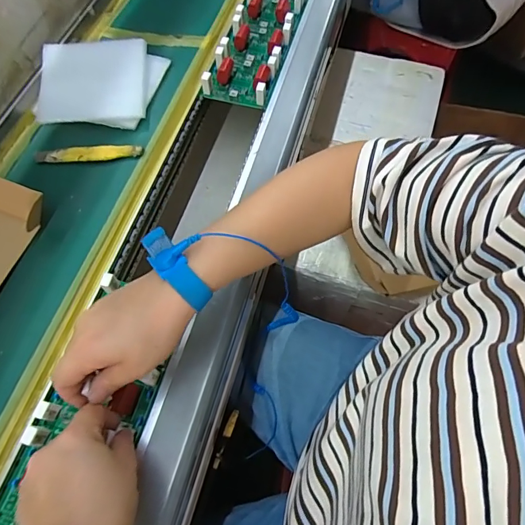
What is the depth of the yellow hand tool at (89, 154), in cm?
48.5
